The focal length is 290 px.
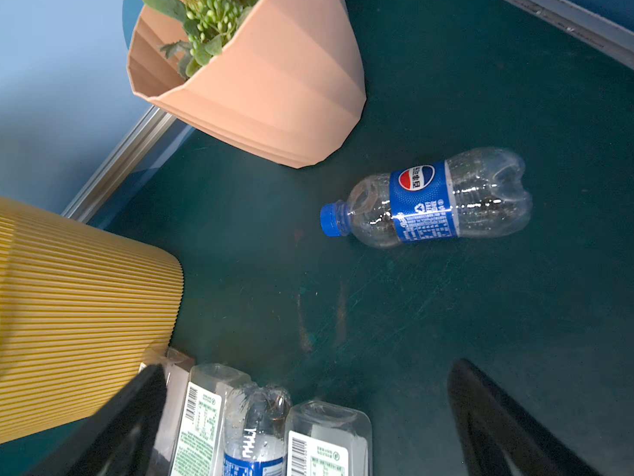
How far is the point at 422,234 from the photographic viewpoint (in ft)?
0.754

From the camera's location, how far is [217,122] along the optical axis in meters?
0.228

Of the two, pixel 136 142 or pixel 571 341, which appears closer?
pixel 571 341

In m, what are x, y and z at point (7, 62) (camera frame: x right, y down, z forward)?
(-0.382, -0.201, 0.312)

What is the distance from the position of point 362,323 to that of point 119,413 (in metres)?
0.228

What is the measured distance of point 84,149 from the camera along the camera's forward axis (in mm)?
431

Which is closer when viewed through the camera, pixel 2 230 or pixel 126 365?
pixel 2 230

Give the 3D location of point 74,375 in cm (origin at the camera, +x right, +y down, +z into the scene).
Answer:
(-26.0, 13.6, 30.5)

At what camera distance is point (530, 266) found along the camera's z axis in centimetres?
22.9

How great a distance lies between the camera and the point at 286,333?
12.53 inches

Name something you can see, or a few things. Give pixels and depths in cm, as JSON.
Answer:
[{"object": "lone bottle", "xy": [427, 198], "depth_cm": 21.5}]

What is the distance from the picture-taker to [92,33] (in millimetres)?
328

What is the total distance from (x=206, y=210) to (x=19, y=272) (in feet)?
0.713

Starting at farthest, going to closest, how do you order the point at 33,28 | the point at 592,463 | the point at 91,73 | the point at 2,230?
the point at 91,73 → the point at 33,28 → the point at 2,230 → the point at 592,463

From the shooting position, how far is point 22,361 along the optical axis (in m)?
0.259

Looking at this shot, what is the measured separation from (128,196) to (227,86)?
0.466 metres

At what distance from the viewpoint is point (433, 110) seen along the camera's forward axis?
0.940ft

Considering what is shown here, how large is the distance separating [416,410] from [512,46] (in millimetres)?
307
